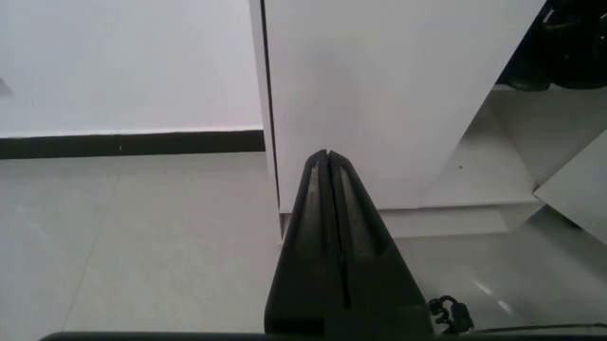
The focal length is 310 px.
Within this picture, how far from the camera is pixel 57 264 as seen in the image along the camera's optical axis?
51.2 centimetres

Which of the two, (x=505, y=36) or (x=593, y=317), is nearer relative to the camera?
(x=505, y=36)

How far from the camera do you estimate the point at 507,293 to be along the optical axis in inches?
19.57

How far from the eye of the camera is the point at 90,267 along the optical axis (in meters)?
0.51

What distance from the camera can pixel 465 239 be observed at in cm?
55.5

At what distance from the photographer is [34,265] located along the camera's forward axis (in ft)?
1.68

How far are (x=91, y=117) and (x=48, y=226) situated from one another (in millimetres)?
211

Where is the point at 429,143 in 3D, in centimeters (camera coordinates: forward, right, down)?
(34.3, 14.5, -3.6)

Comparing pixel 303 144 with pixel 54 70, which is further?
pixel 54 70

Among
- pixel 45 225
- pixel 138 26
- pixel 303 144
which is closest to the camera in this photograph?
pixel 303 144

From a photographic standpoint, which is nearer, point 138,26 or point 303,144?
point 303,144

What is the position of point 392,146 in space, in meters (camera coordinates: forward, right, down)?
(0.348, 0.105, -0.033)

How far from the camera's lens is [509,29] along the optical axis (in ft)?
0.80

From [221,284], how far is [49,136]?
1.459 ft

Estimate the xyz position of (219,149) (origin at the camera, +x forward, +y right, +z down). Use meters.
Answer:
(0.635, -0.166, -0.054)

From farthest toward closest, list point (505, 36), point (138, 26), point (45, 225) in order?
point (45, 225), point (138, 26), point (505, 36)

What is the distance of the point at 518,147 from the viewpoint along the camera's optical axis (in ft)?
1.63

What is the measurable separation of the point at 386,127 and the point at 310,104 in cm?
8.7

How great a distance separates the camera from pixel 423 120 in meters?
0.32

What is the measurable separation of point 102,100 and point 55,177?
0.20m

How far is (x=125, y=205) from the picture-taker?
0.58 metres

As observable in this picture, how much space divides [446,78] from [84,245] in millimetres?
605

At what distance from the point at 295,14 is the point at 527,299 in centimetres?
56.1
